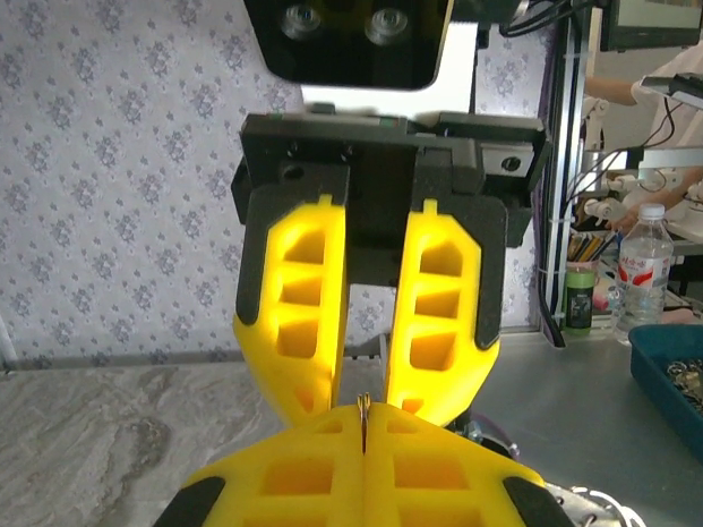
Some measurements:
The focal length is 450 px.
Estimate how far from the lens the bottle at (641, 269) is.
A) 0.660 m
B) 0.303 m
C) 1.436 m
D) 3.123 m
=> A)
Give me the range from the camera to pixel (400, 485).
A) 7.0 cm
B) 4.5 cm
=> A)
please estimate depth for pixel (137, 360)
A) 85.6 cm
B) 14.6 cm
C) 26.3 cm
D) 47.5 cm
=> A)
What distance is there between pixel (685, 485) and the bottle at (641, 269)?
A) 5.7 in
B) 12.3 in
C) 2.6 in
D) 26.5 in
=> B)
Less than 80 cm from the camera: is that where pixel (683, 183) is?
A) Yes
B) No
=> B)
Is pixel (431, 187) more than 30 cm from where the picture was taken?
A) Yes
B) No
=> B)
